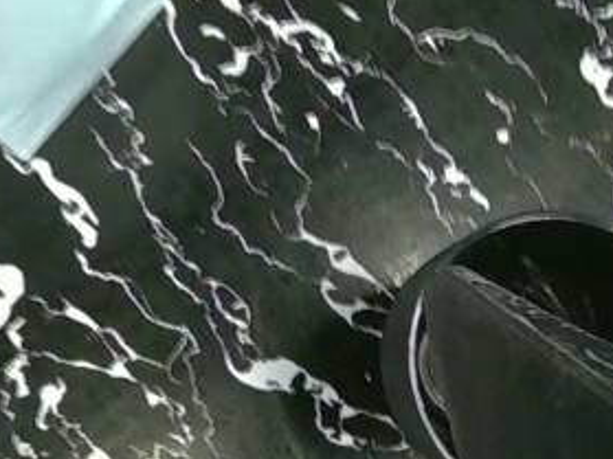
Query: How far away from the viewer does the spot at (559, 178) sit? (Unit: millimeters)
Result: 422 millimeters
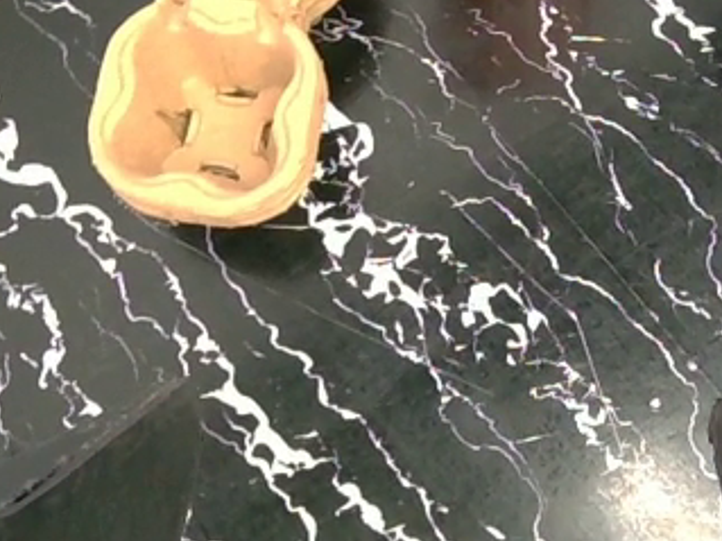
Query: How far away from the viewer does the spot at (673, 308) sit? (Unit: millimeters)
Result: 438 millimeters
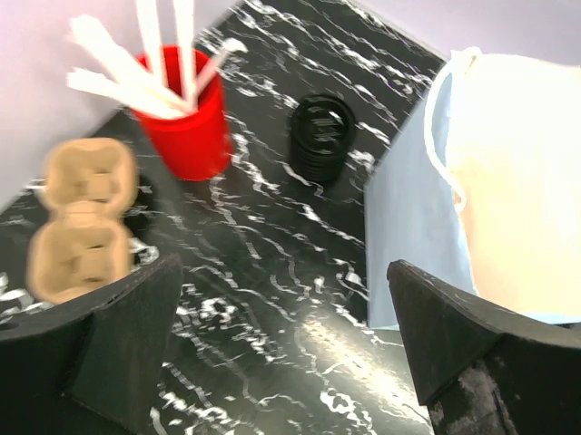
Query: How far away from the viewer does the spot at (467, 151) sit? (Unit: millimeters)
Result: 435 millimeters
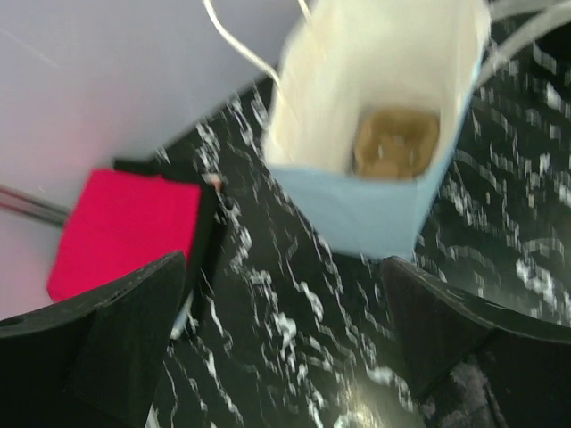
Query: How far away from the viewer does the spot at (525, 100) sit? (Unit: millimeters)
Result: 480 millimeters
